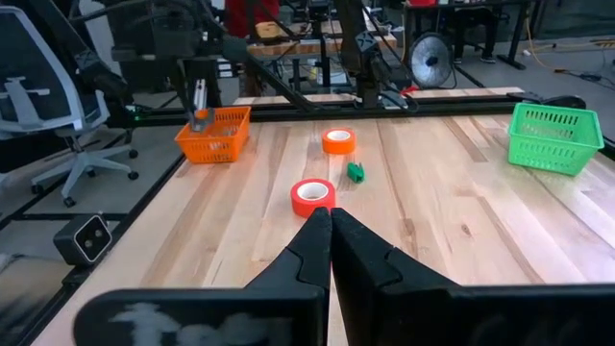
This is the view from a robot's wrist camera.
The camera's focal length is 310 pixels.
Is it point <328, 53> or point <17, 283> that's closer to the camera?
1: point <328, 53> 2: point <17, 283>
2
Need depth of point <443, 242> from the camera.
1: 0.60 m 2: 0.22 m 3: 0.98 m 4: 0.37 m
4
Distance of point <499, 178> from the lens?
1: 0.31 m 2: 0.21 m 3: 0.47 m 4: 0.14 m
3
From where the camera sits, does point <559, 108> lie nearer than point <317, 236>?
1: No 2: Yes
1
Let me know the depth of point <450, 104>.
1: 2.39 m 2: 0.70 m 3: 4.43 m 4: 1.29 m
2
